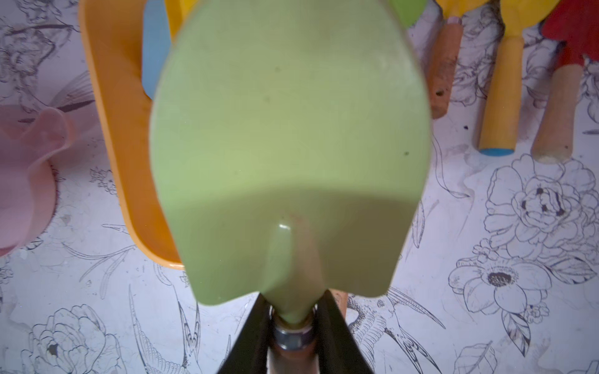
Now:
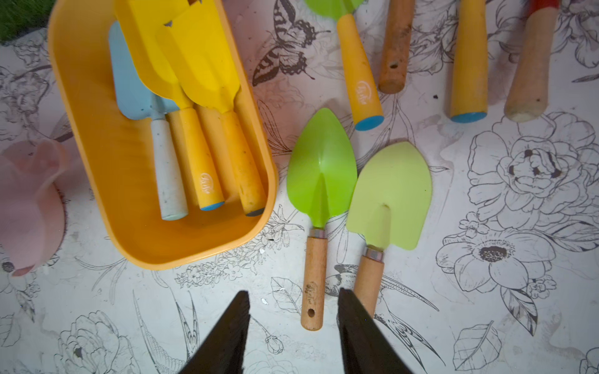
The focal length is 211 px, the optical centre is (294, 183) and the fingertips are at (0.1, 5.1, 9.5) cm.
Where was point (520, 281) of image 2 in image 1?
[519, 307]
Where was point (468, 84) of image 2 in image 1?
[502, 122]
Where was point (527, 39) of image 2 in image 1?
[555, 90]
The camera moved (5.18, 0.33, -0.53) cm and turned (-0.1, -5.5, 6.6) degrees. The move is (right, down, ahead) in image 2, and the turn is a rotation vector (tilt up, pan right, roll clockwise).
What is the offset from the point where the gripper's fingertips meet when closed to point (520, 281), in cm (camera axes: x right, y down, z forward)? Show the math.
In image 1: (519, 307)
Lens distortion: small
With the camera's turn undone = (519, 307) rotated by (0.1, 5.5, -6.6) degrees = (582, 291)
Disparity in x = 582 − 520 = 62 px
Pixels from centre = 582 − 294 = 288 px
Depth = (focal length × move right − pixels from centre × move ahead) ÷ disparity = (211 × 5.18 − 288 × (-0.53)) ÷ 62 = (1092.98 − (-152.64)) ÷ 62 = 1245.62 ÷ 62 = 20.1 cm
Right of the camera ≈ 21.6 cm
Down from the camera ≈ 8.8 cm
Offset = (right, down, depth) − fingertips = (21.6, 8.8, 20.1) − (0.1, 5.1, 9.5) = (21.5, 3.7, 10.6) cm
Between the fingers? no
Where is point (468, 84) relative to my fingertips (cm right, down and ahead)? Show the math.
In image 1: (502, 122)
Lens distortion: small
With the camera's turn undone = (502, 122) rotated by (0.1, 5.5, -6.6) degrees = (537, 88)
Disparity in x = 537 − 468 = 69 px
Pixels from centre = 537 − 294 = 243 px
Depth = (focal length × move right − pixels from centre × move ahead) ÷ disparity = (211 × 5.18 − 243 × (-0.53)) ÷ 69 = (1092.98 − (-128.79)) ÷ 69 = 1221.77 ÷ 69 = 17.7 cm
Right of the camera ≈ 14.7 cm
Down from the camera ≈ -7.8 cm
Offset = (right, down, depth) − fingertips = (14.7, -7.8, 17.7) − (0.1, 5.1, 9.5) = (14.6, -12.9, 8.2) cm
Between the fingers? no
